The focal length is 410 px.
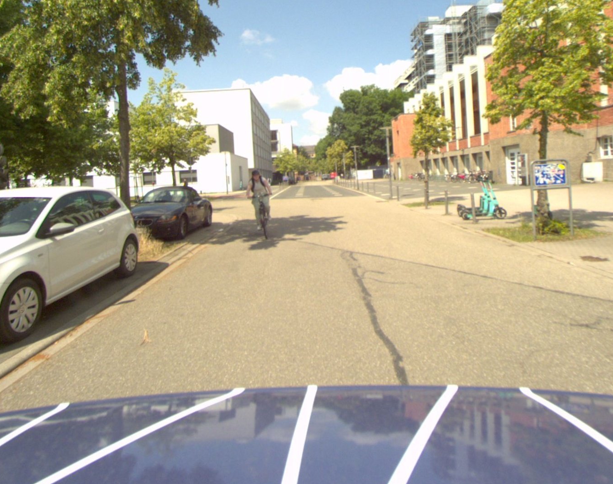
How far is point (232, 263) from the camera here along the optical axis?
812 centimetres

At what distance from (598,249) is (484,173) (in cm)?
2497

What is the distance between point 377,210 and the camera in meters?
17.9

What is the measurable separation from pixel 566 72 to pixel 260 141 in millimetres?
68636

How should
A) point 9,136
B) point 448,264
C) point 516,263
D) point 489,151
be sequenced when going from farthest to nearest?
point 489,151, point 9,136, point 516,263, point 448,264

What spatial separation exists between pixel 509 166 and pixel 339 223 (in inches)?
727

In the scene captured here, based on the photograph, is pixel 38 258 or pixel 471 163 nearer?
pixel 38 258

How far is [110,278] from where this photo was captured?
236 inches

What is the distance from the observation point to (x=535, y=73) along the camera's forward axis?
8.42 meters

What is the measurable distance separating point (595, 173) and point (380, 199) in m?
11.6

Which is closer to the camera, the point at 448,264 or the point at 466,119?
the point at 448,264

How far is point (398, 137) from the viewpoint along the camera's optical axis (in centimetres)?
5758

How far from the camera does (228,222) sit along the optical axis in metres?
14.8

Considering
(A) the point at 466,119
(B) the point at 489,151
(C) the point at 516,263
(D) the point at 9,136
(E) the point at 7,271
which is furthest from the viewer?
(A) the point at 466,119

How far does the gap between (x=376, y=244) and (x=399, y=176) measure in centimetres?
5170

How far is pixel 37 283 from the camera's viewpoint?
174 inches

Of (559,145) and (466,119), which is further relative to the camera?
(466,119)

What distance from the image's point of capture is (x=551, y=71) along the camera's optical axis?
8.70m

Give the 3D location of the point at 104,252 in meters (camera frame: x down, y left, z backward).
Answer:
(0.12, 2.75, -5.79)

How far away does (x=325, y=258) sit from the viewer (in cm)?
838

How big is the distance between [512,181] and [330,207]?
14.0m

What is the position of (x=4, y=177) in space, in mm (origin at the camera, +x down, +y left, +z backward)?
(-1868, 8605, -11811)

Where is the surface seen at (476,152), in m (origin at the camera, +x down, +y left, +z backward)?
(-7.99, -15.14, -35.82)
